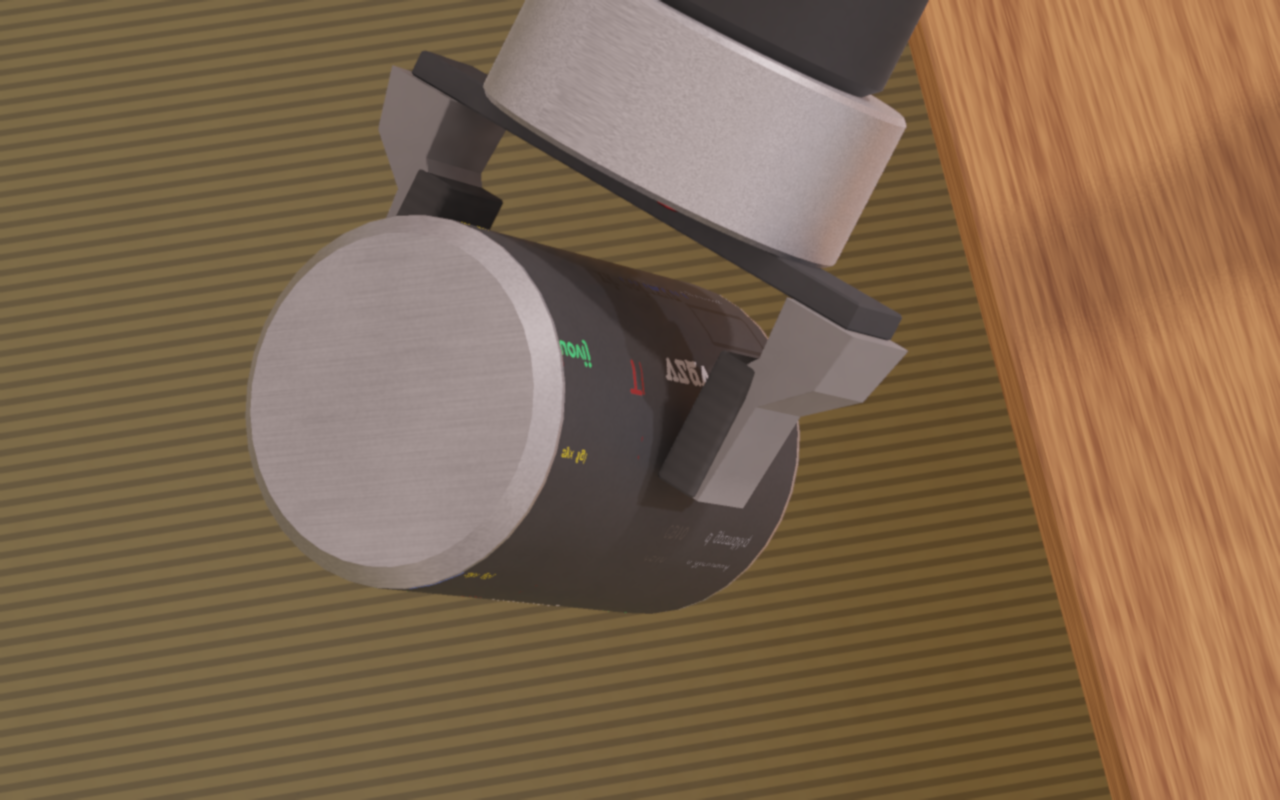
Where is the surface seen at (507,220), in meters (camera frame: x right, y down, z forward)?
(-0.071, -0.097, 2.001)

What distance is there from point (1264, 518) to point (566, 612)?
77.6 cm

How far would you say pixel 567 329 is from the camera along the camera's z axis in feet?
2.367

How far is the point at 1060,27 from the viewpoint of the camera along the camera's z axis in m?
1.238

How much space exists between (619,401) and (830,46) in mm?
82

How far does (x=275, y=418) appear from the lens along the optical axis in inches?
29.18

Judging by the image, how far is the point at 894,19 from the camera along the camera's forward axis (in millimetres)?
743

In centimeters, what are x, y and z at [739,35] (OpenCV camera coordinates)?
(2.0, -7.2, 73.1)

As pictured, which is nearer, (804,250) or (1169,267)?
(804,250)

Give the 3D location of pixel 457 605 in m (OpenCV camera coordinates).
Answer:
(-0.093, 0.104, 1.887)

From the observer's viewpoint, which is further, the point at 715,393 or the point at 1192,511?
the point at 1192,511

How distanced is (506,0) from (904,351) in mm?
1346

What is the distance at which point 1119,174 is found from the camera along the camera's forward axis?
3.967 feet

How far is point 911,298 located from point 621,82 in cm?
126.0

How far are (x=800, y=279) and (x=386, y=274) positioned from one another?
8.2cm

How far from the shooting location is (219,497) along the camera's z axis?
191.6cm

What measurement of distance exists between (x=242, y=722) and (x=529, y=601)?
1.105 meters

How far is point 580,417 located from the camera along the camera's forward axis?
720 mm

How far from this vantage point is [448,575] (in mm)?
722

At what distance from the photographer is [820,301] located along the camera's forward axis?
28.94 inches
